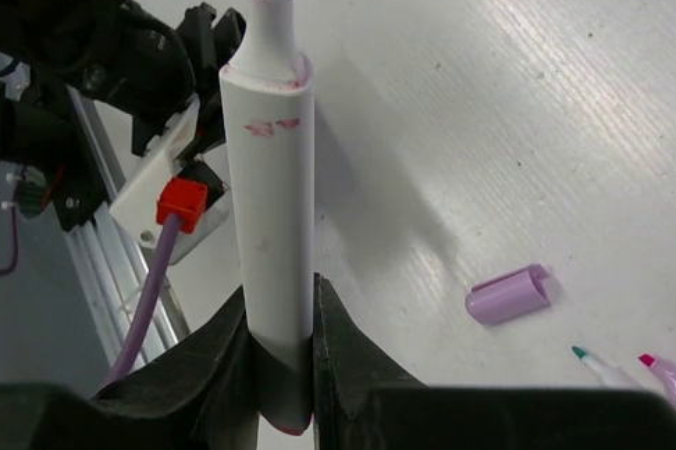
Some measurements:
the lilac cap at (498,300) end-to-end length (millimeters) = 42
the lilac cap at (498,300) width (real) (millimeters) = 23
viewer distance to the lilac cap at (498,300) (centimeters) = 29
